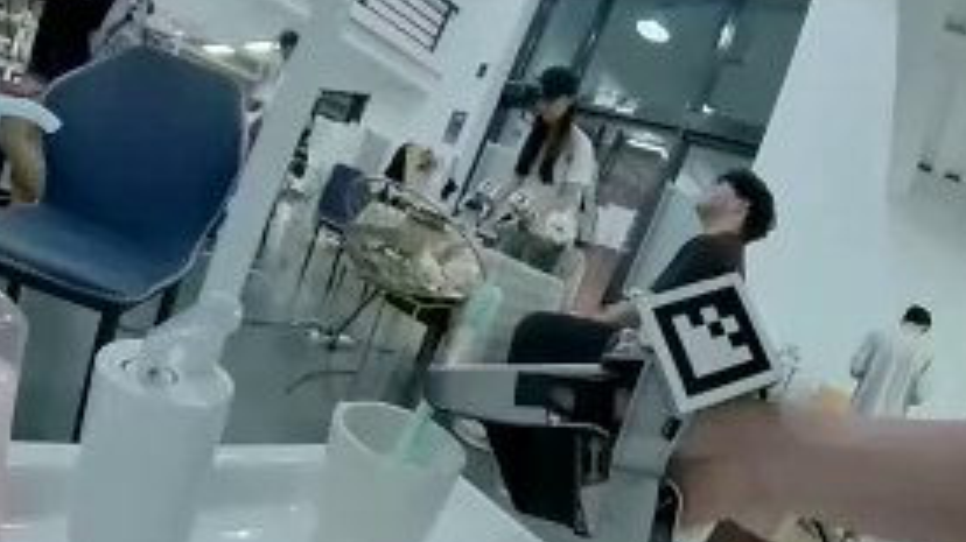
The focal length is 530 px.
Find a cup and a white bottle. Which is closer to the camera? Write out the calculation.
Cup: pixel (386, 477), depth ~ 27.4 cm
White bottle: pixel (141, 470), depth ~ 17.5 cm
Compare the depths: 17.5 < 27.4
Closer: white bottle
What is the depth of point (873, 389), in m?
2.688
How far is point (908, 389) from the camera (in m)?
2.629
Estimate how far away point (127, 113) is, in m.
0.932
